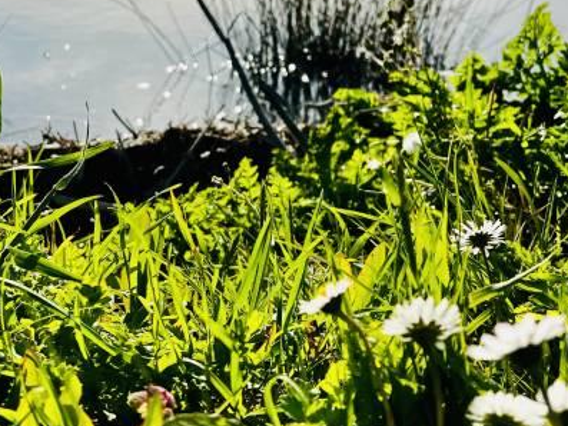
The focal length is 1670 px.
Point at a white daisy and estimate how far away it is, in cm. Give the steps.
Location: (518, 336)
Opposite edges: (468, 353), (565, 319)
Span in the image = √((565 - 468)² + (353 - 319)²) = 103 px
Actual span ≈ 2.3 cm
Distance = focal length · actual span / span in the image = 1670 · 2.3 / 103 = 37.3 cm
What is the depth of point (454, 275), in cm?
46.6
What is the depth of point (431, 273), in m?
0.451
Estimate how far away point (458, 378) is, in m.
0.423
